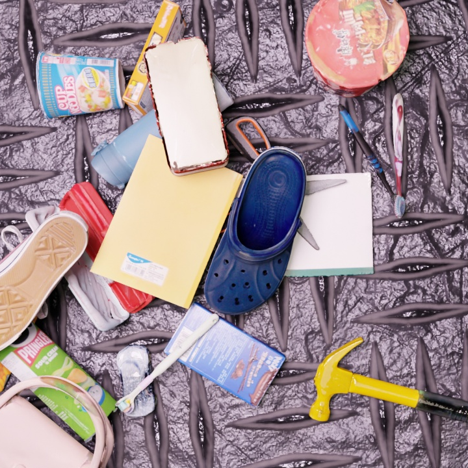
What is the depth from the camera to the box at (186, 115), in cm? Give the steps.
Edges: (173, 42), (201, 171)
True span across the view ~ 17.5 cm
Apparent span = sqrt((201 - 173)**2 + (171 - 42)**2) = 132 px
Focal length ~ 600 px
Distance = focal length * true span / apparent span = 600 * 17.5 / 132 = 79.5 cm
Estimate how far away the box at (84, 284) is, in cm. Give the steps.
Edges: (46, 206), (123, 323)
True span across the view ~ 19.7 cm
Apparent span = sqrt((123 - 46)**2 + (323 - 206)**2) = 140 px
Distance = focal length * true span / apparent span = 600 * 19.7 / 140 = 84.4 cm
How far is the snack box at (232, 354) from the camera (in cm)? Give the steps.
Edges: (178, 326), (270, 382)
True span across the view ~ 15.7 cm
Apparent span = sqrt((270 - 178)**2 + (382 - 326)**2) = 108 px
Distance = focal length * true span / apparent span = 600 * 15.7 / 108 = 87.2 cm
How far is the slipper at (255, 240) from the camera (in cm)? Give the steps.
Edges: (289, 148), (227, 314)
True span across the view ~ 24.2 cm
Apparent span = sqrt((289 - 227)**2 + (314 - 148)**2) = 177 px
Distance = focal length * true span / apparent span = 600 * 24.2 / 177 = 82.0 cm
